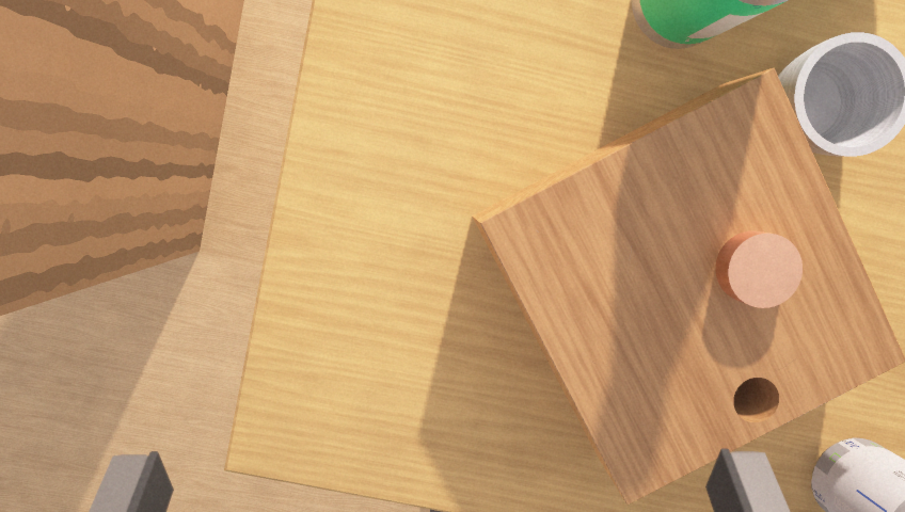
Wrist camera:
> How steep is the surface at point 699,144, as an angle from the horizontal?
0°
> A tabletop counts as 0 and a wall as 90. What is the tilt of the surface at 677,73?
0°
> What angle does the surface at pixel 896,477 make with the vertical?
0°
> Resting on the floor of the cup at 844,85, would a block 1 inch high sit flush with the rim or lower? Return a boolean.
true
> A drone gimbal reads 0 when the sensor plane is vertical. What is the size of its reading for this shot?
83°
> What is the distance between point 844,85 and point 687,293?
6 inches
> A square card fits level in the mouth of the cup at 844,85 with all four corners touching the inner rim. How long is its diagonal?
2 inches
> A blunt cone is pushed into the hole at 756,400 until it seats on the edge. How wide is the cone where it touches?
1 inch
